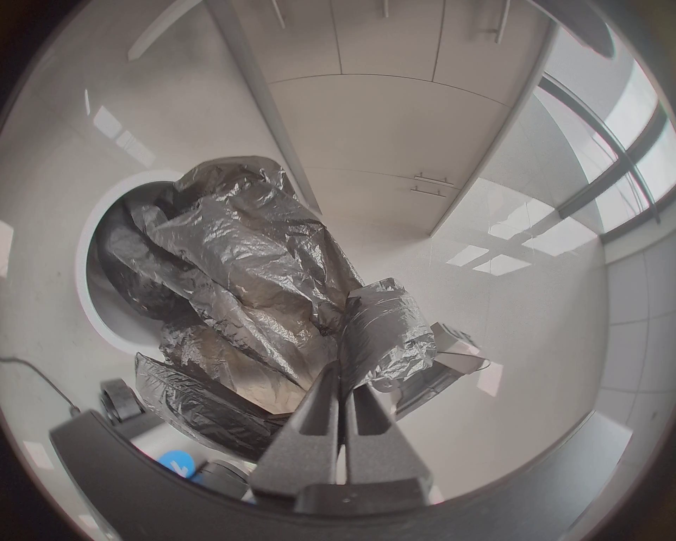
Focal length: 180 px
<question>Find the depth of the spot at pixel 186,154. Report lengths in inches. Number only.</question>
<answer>12.6</answer>
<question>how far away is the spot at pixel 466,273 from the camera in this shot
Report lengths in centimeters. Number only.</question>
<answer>89.1</answer>
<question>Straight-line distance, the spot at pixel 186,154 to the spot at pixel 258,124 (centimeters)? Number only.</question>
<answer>32.8</answer>
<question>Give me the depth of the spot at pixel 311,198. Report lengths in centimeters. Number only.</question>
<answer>104.4</answer>
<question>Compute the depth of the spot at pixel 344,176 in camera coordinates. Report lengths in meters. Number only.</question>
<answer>0.725</answer>
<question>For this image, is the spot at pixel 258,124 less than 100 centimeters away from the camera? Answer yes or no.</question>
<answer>Yes</answer>
